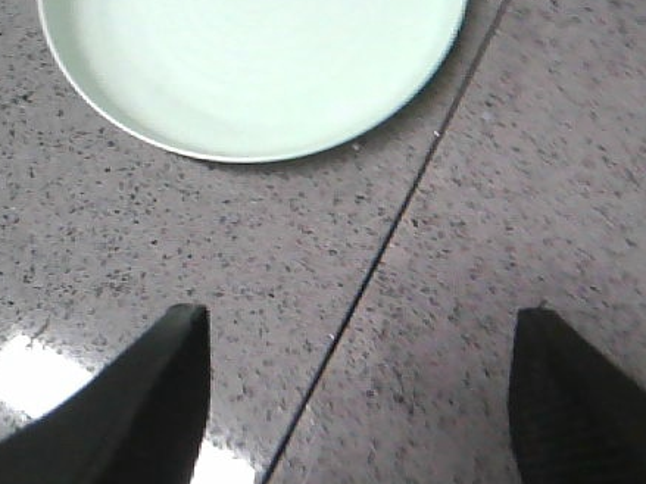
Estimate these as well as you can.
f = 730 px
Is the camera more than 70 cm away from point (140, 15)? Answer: nope
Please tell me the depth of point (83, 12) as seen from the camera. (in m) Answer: The depth is 0.32 m.
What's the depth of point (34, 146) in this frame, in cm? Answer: I'd say 31 cm.
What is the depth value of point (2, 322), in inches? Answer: Roughly 11 in from the viewpoint.
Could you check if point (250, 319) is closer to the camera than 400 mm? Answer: yep
